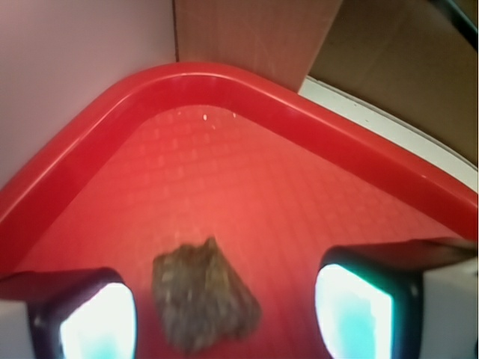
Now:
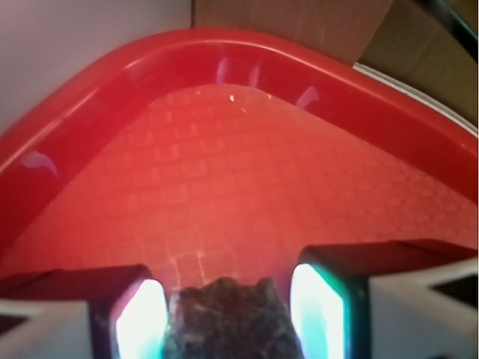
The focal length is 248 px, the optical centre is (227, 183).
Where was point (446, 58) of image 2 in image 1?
[389, 75]
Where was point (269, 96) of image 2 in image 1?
[234, 115]
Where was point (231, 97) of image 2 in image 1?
[204, 116]
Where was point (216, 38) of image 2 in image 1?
[191, 72]
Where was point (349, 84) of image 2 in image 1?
[293, 106]
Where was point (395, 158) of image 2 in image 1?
[332, 162]
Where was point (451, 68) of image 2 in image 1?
[394, 82]
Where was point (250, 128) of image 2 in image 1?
[218, 141]
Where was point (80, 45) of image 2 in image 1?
[89, 85]
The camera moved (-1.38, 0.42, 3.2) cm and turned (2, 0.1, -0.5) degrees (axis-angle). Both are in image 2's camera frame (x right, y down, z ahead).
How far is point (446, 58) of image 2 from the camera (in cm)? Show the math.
Match in image 1: (389, 75)
Lens distortion: too large to triangulate
Depth ≈ 11.2 cm
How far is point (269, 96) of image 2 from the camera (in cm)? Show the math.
Match in image 1: (234, 115)
Lens distortion: small
Corrected for the turn = (234, 115) rotated by (-2, -0.1, 0.5) degrees = (234, 124)
Disparity in x = 234 − 269 = -35 px
Pixels from centre = 234 − 227 = 7 px
Depth = (focal length × move right − pixels from centre × move ahead) ÷ disparity = (248 × (-1.38) − 7 × 3.2) ÷ (-35) = (-342.24 − 22.4) ÷ (-35) = -364.64 ÷ (-35) = 10.4 cm
